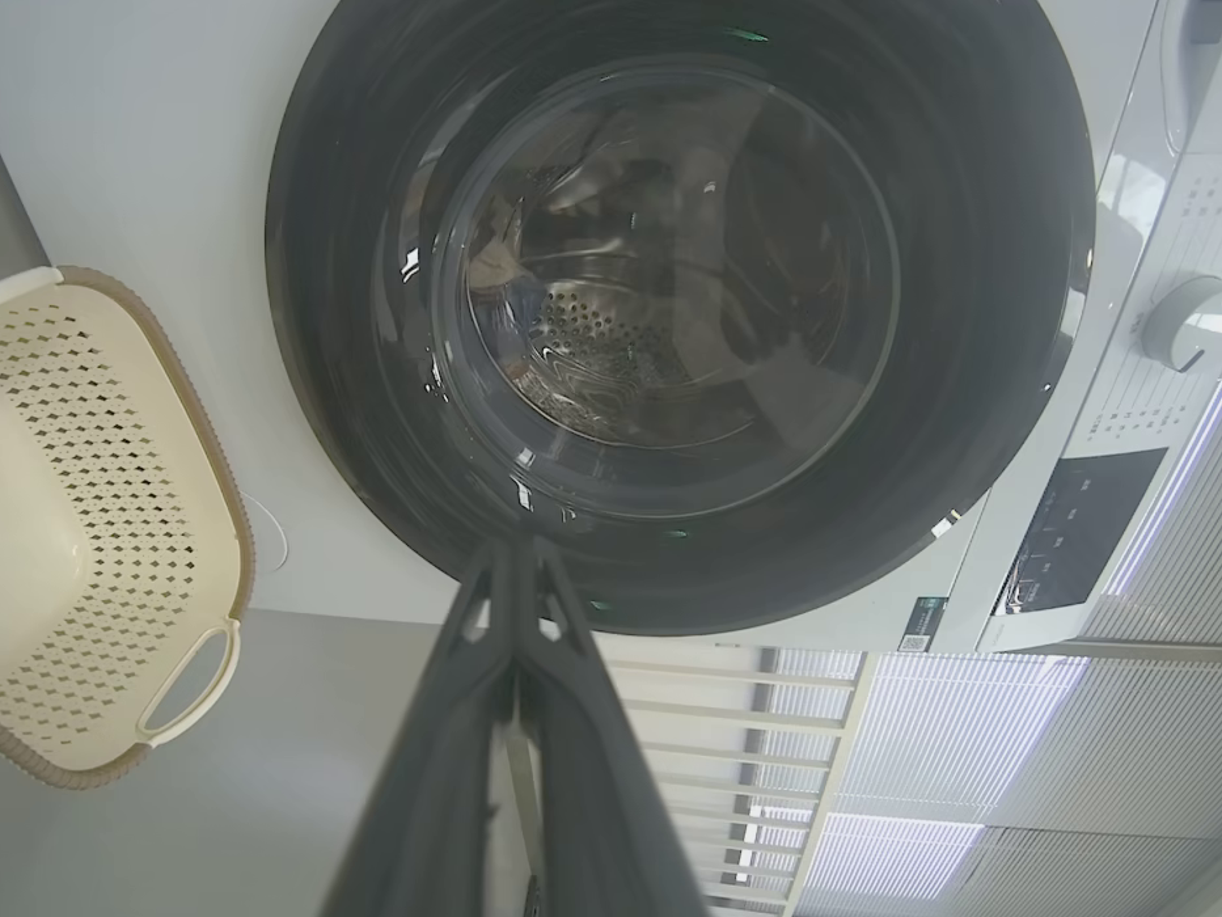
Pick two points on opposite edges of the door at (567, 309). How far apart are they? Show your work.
Real size ≈ 45.9 cm
Edges: (273, 309), (1061, 309)
Size in pixels = 1061 - 273 = 788 px
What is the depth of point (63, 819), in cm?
52.8
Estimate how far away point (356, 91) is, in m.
0.34
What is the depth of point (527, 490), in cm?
52.3
